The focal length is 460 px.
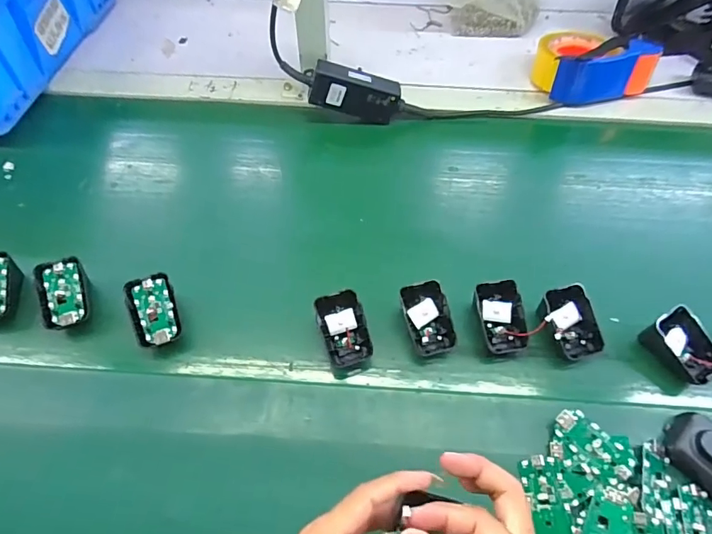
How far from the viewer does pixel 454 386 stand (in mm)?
438

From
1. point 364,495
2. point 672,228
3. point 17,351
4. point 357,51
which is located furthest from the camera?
point 357,51

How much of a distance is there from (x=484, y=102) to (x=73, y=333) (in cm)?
59.1

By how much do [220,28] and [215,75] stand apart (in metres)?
0.133

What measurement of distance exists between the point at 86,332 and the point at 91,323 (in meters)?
0.010

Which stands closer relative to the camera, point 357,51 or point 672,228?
point 672,228

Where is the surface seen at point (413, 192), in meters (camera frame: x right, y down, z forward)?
(0.073, -0.094, 0.585)

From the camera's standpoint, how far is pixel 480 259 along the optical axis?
58.0 cm

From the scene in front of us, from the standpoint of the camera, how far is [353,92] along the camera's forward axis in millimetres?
597

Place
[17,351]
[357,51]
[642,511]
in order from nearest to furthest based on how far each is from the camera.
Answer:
1. [642,511]
2. [17,351]
3. [357,51]

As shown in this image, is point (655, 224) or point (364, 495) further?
point (655, 224)

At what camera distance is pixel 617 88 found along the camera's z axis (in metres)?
0.646

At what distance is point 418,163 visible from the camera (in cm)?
60.5

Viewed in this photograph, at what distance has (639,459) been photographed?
38.2 centimetres

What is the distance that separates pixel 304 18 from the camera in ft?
1.884

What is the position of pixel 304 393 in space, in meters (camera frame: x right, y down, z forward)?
(-0.047, 0.116, 0.423)

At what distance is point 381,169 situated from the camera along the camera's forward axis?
601 millimetres

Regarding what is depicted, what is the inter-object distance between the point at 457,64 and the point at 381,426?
0.576 m

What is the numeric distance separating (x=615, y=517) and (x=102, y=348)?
0.482 meters

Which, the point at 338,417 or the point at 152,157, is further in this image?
the point at 152,157

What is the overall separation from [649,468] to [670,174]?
0.386 meters

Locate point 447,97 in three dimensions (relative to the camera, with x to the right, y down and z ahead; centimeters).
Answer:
(13.4, -24.7, 67.2)

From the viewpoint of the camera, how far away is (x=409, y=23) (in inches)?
30.55
